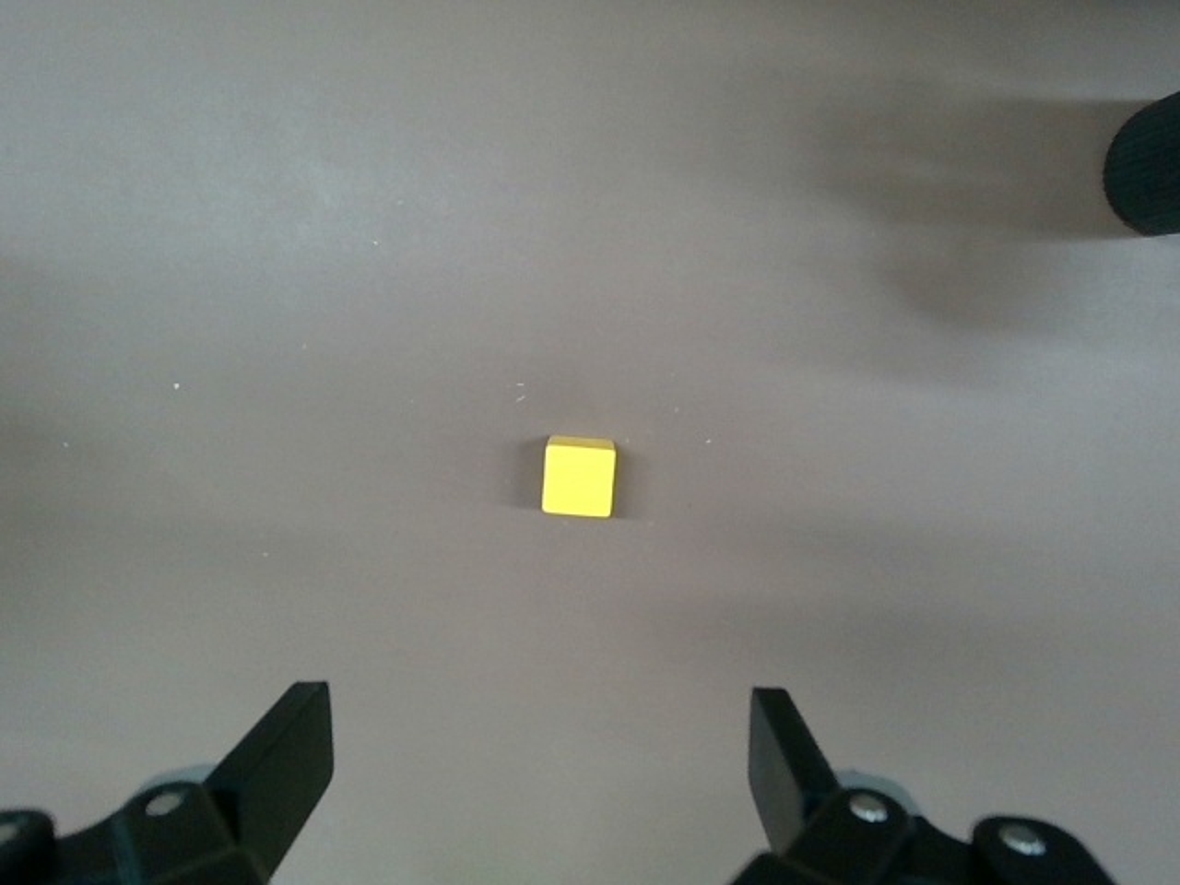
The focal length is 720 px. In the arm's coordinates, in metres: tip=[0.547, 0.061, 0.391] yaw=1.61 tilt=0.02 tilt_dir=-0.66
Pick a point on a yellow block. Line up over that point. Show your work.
Yellow block: at (579, 465)
Where the gripper would land: (581, 465)
Offset right in the picture: about -0.001 m
Offset up in the picture: about -0.001 m
Picture right, in the arm's axes = (cos(yaw), sin(yaw)) = (cos(1.61), sin(1.61)) = (-0.039, 0.999)
Picture up, in the arm's axes = (-sin(yaw), cos(yaw)) = (-0.999, -0.039)
Move = offset right * picture right + offset up * picture up = -0.001 * (-0.039, 0.999) + (-0.001) * (-0.999, -0.039) = (0.001, -0.001) m
New position = tip + move = (0.547, 0.061) + (0.001, -0.001) = (0.548, 0.060) m
Length of the move = sqrt(0.001^2 + (-0.001)^2) = 0.001 m
Lined up already (within 0.02 m)? 0.001 < 0.02, so yes
